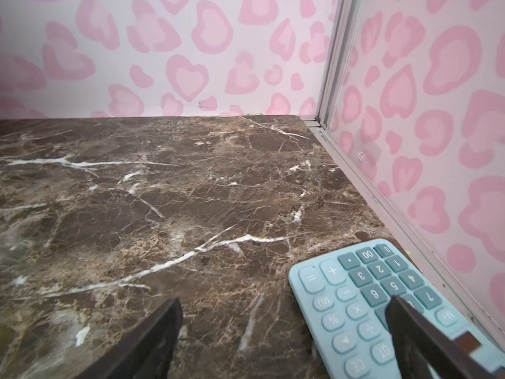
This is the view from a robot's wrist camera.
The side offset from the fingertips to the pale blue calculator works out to 5 cm right.
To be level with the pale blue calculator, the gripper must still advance 7 cm.
